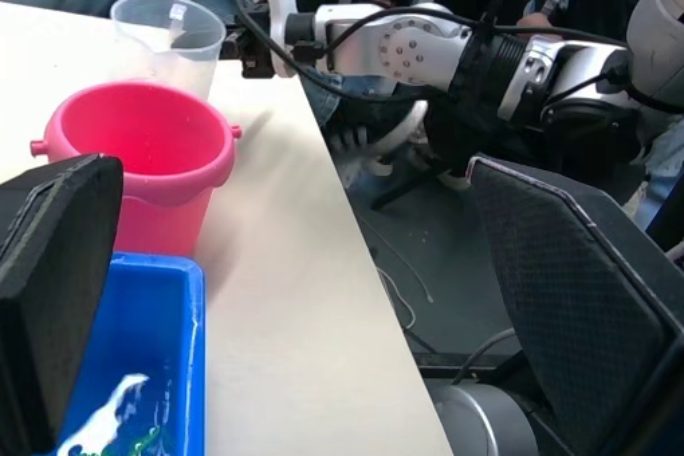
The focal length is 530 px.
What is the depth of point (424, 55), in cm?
37.8
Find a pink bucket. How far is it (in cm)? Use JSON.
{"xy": [136, 144], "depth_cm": 34.3}
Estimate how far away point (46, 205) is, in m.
0.067
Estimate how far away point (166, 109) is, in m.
0.337
